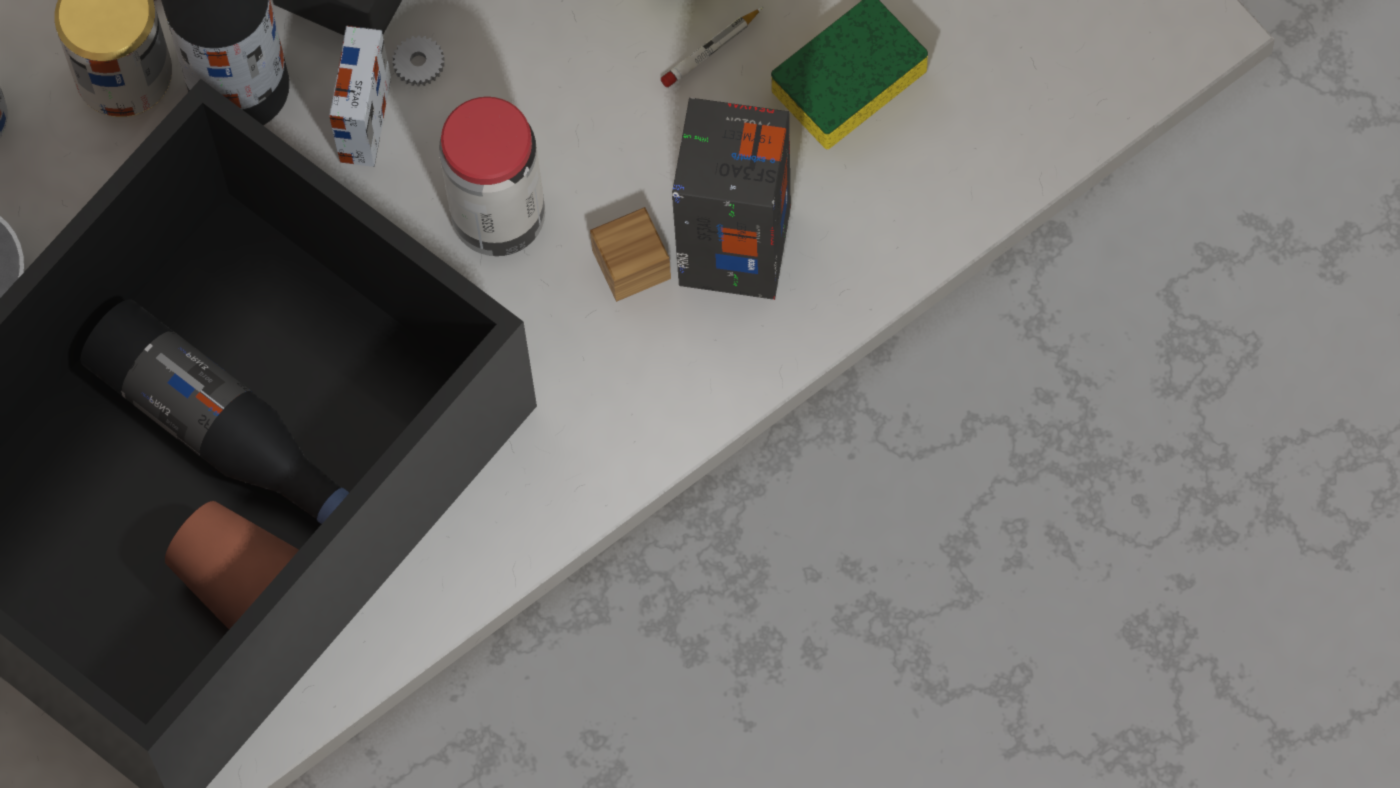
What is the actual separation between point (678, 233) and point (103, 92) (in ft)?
1.489

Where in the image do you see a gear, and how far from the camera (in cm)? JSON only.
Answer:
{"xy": [424, 70], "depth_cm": 369.2}

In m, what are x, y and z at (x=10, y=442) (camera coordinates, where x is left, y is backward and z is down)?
(0.504, -3.600, 0.035)

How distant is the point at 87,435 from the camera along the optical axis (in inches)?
141.73

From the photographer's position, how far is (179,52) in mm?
3589

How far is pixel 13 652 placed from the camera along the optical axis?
3400mm

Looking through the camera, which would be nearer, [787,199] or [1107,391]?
[787,199]

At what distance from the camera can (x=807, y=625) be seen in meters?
4.253

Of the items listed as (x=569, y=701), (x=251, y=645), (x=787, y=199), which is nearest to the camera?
(x=251, y=645)

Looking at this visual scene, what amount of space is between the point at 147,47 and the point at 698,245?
1.424 feet

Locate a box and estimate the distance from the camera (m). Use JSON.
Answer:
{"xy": [360, 96], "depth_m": 3.598}

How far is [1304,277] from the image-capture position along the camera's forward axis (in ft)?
14.291

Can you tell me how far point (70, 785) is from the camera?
3.510 metres

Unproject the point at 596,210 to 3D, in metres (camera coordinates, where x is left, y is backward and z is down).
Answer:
(0.077, -3.656, -0.136)

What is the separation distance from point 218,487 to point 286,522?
0.188ft

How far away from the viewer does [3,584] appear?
11.683 ft

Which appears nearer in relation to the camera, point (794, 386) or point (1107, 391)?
point (794, 386)

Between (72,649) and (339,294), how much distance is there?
1.084ft

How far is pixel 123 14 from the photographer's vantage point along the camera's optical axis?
11.814 feet
